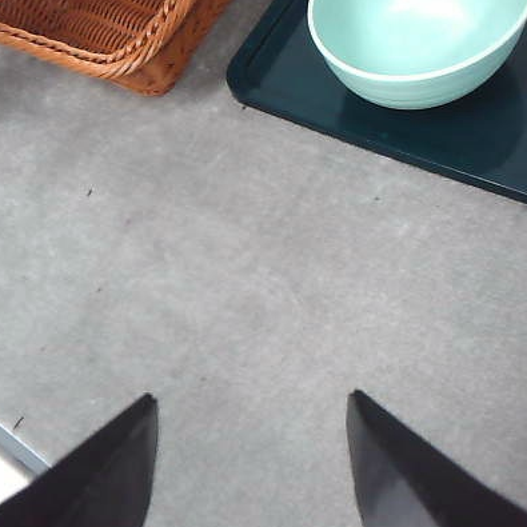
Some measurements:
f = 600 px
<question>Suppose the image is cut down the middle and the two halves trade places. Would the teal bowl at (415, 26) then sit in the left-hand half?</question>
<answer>yes</answer>
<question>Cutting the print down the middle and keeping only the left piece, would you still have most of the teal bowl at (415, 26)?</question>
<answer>no</answer>
